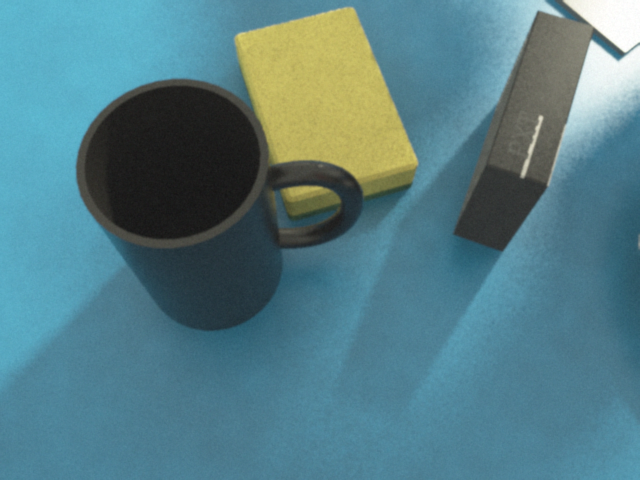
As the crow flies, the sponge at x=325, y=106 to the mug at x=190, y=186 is 78 mm.
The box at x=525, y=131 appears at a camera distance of 283 mm.
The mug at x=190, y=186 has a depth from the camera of 324 mm.
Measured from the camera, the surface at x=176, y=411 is 311 mm away.
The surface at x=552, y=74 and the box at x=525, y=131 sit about 32 mm from each other.
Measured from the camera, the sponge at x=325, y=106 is 343 mm away.
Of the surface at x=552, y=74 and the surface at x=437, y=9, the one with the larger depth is the surface at x=437, y=9.
